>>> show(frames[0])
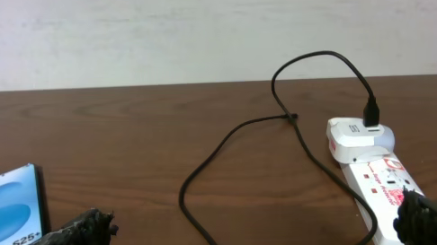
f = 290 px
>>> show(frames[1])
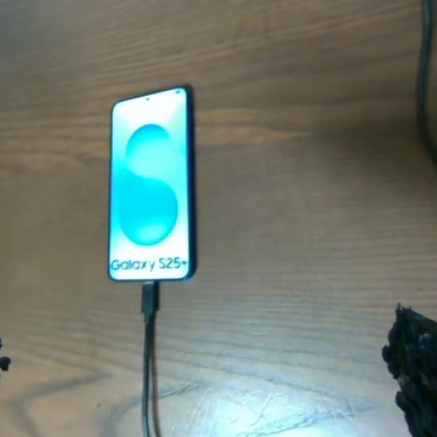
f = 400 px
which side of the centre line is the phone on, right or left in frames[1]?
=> left
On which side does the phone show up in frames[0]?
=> left
